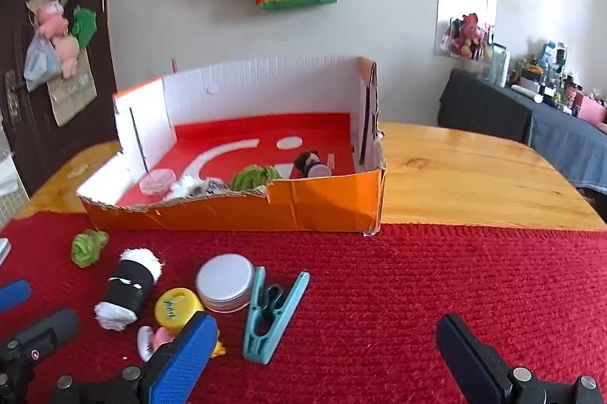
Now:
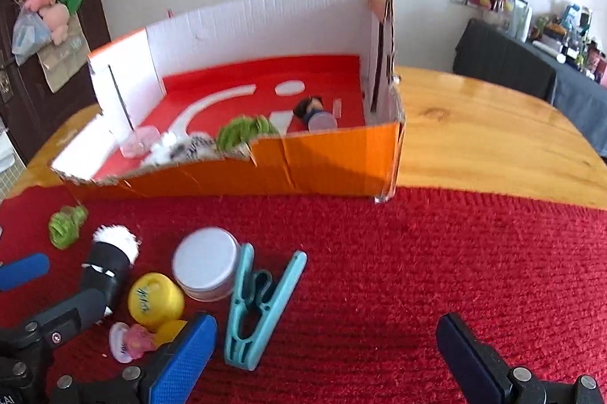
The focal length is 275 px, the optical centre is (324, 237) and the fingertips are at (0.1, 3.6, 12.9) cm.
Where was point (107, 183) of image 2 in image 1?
[137, 210]
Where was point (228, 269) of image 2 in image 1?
[245, 285]
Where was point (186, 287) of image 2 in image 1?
[208, 299]
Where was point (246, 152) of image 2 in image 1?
[263, 190]
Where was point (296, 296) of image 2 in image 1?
[301, 308]
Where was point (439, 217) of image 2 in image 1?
[417, 246]
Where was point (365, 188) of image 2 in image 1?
[356, 225]
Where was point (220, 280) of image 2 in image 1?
[238, 293]
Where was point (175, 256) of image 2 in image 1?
[198, 275]
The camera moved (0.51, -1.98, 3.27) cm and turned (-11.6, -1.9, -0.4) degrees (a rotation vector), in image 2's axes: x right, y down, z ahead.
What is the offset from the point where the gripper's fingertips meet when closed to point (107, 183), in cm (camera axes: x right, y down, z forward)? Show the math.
Match in image 1: (137, 210)
Lens distortion: too large to triangulate
Estimated depth ≈ 12.9 cm
Right of the camera ≈ -13.5 cm
Down from the camera ≈ -3.4 cm
Offset = (right, down, depth) - fingertips = (-13.5, -3.4, 12.9) - (0.1, 3.6, 12.9) = (-13.6, -7.0, 0.0) cm
Between the fingers? no
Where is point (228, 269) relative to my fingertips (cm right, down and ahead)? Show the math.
Match in image 1: (245, 285)
Lens distortion: small
With the camera's turn undone = (245, 285) rotated by (11.6, 1.9, 0.4) degrees = (256, 228)
Disparity in y = 228 - 269 = -41 px
Pixels from centre = 228 - 237 = -9 px
Depth = (focal length · move down - pixels from centre · move ahead) / disparity = (275 · (-1.98) - (-9) · 3.27) / (-41) = (-544.5 - (-29.43)) / (-41) = -515.07 / (-41) = 12.6 cm
Right of the camera ≈ -4.6 cm
Down from the camera ≈ 1.5 cm
Offset = (right, down, depth) - fingertips = (-4.6, 1.5, 12.6) - (0.1, 3.6, 12.9) = (-4.7, -2.1, -0.3) cm
Between the fingers? no
